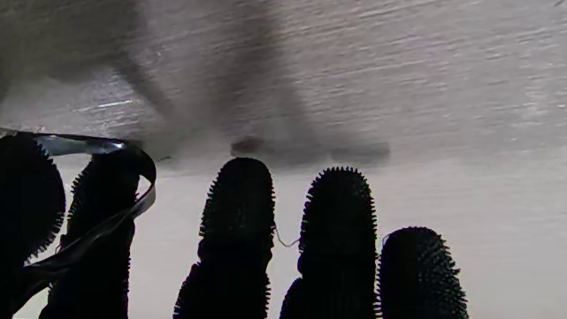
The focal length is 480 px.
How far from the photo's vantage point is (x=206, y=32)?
0.298ft

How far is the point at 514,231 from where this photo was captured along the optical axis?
0.199 m

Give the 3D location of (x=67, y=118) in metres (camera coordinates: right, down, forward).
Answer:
(-0.057, -0.010, 0.119)

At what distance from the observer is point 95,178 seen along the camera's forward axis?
118mm

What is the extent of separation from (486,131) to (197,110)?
0.228ft

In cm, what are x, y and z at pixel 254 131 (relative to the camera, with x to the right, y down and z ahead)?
(-0.8, -0.7, 12.8)

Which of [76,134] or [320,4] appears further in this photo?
[76,134]

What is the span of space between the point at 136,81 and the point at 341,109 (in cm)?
4.8

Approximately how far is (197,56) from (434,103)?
0.179 ft

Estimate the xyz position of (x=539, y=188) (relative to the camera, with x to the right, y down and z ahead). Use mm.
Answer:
(72, 8, 161)

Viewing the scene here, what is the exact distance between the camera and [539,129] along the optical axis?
12.8 cm

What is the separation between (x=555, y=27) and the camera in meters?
0.095

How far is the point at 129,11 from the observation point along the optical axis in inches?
3.34

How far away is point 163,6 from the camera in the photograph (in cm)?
8.4

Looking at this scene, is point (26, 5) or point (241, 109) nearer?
point (26, 5)

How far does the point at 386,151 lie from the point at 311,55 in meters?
0.049

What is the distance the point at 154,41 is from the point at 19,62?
1.28 inches

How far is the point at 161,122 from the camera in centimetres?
12.2

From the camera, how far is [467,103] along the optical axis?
117mm

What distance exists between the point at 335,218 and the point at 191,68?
0.146ft

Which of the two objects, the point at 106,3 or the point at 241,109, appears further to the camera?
the point at 241,109
